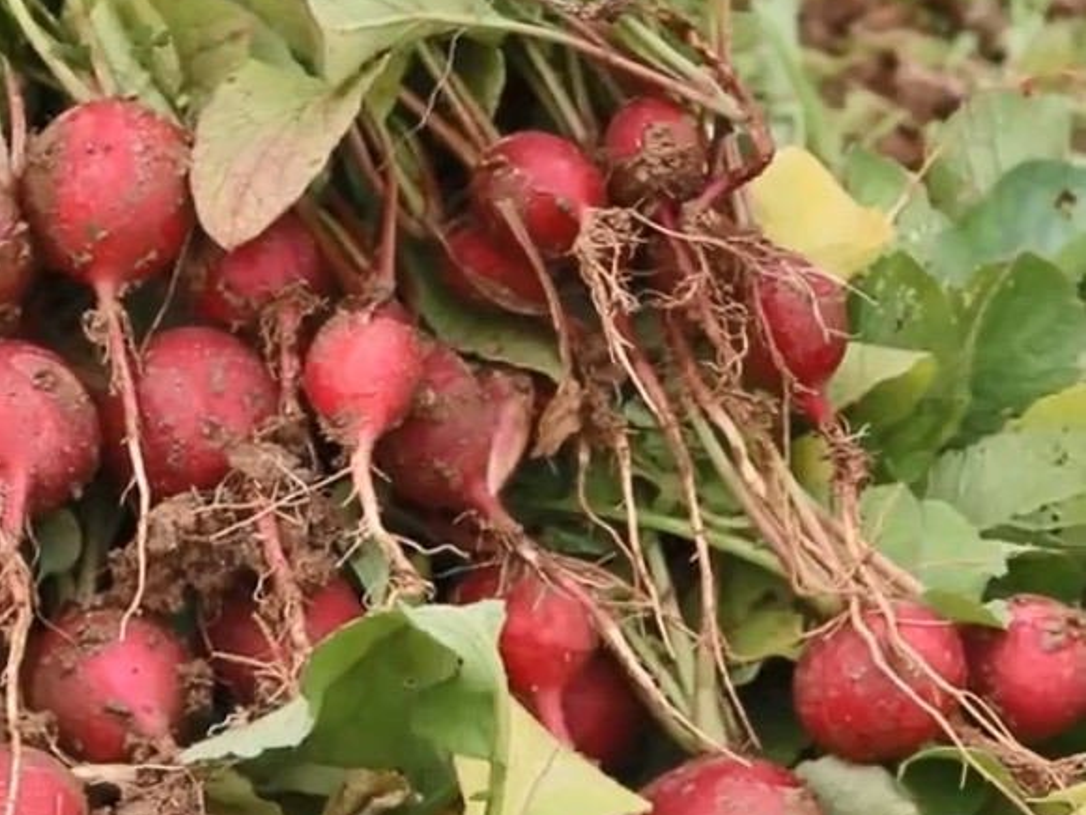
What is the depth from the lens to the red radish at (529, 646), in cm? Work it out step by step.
Opposite edges: (470, 573), (574, 745)
True size across the view ≈ 3.9 cm
Size in pixels = √((574 − 470)² + (745 − 573)²) = 201 px
Focal length ≈ 4510 px
Depth = focal length × true size ÷ size in pixels = 4510 × 3.9 ÷ 201 = 87.5 cm
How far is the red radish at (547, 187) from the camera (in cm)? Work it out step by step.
Opposite edges: (482, 160), (580, 231)
True size across the view ≈ 2.4 cm
Size in pixels = √((580 − 482)² + (231 − 160)²) = 121 px
Depth = focal length × true size ÷ size in pixels = 4510 × 2.4 ÷ 121 = 89.5 cm
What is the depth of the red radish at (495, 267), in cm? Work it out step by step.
Opposite edges: (443, 236), (547, 313)
True size across the view ≈ 2.6 cm
Size in pixels = √((547 − 443)² + (313 − 236)²) = 129 px
Depth = focal length × true size ÷ size in pixels = 4510 × 2.6 ÷ 129 = 90.9 cm
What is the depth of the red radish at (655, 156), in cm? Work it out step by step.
Opposite edges: (655, 95), (655, 199)
True size across the view ≈ 2.1 cm
Size in pixels = 199 − 95 = 104 px
Depth = focal length × true size ÷ size in pixels = 4510 × 2.1 ÷ 104 = 91.1 cm
